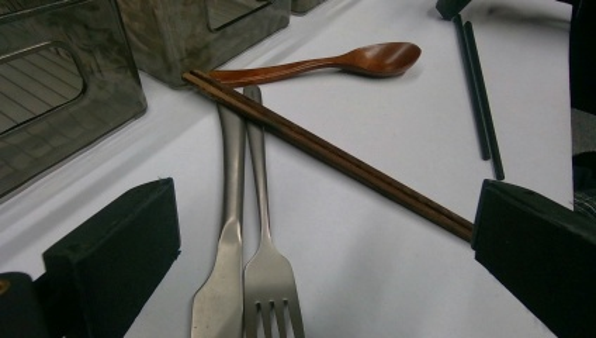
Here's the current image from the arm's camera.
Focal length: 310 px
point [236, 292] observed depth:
13.3 centimetres
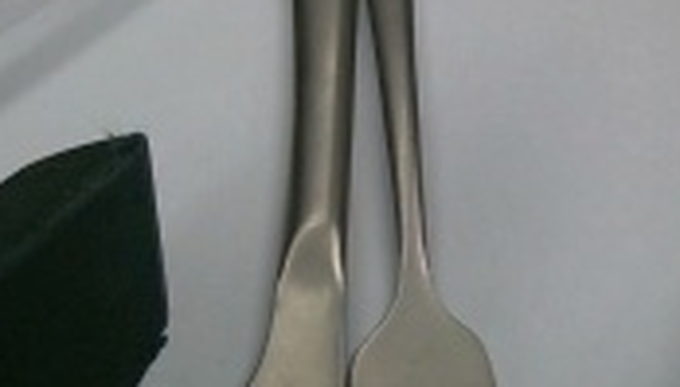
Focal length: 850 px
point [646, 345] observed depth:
14.0 centimetres
